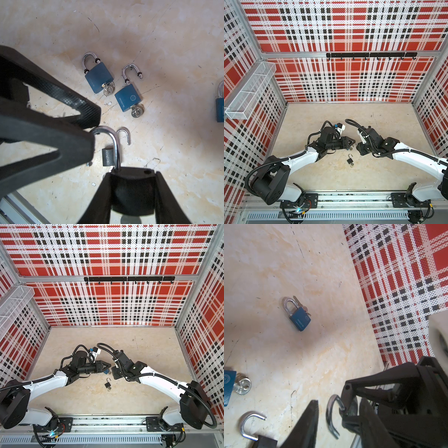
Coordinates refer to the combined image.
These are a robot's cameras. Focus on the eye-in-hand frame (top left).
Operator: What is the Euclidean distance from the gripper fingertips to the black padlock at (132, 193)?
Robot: 0.012 metres, roughly.
